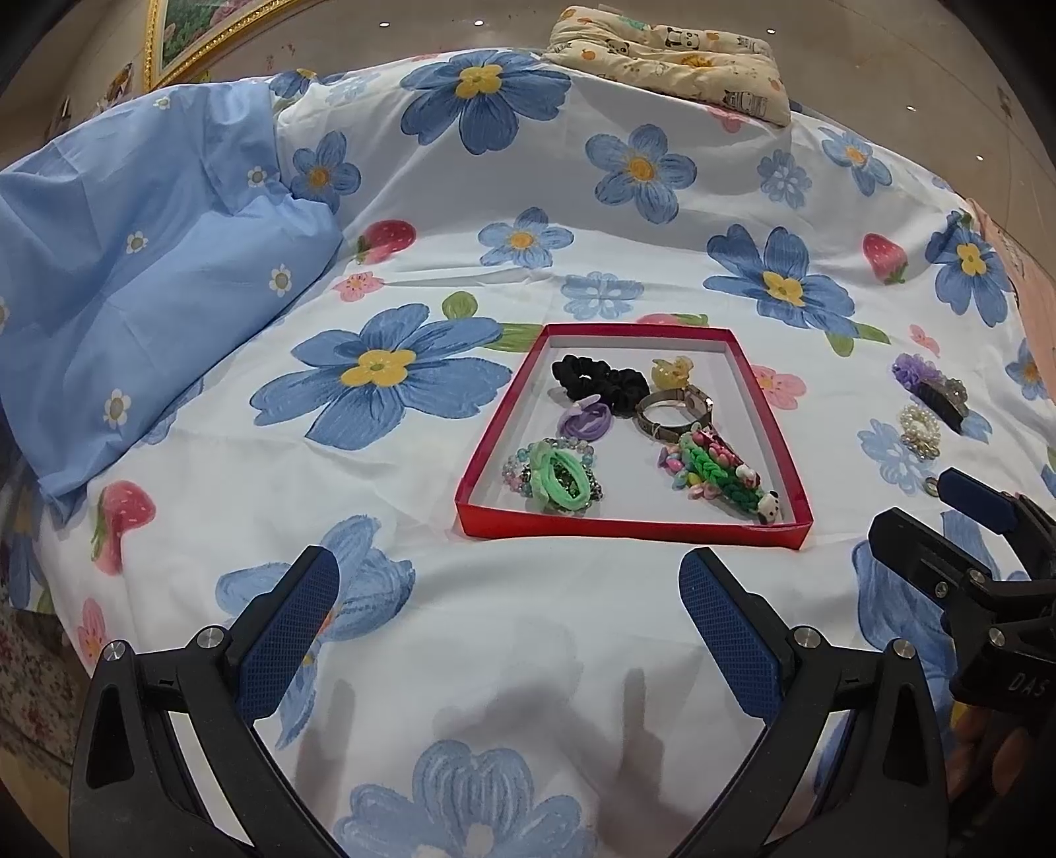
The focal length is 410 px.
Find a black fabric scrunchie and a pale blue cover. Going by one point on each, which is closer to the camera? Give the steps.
Black fabric scrunchie: pixel (621, 389), depth: about 32.9 cm
Pale blue cover: pixel (206, 230), depth: about 48.2 cm
Comparison: 32.9 < 48.2
Closer to the camera: black fabric scrunchie
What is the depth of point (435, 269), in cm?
57.9
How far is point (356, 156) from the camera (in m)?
0.560
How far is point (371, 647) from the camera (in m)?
0.144
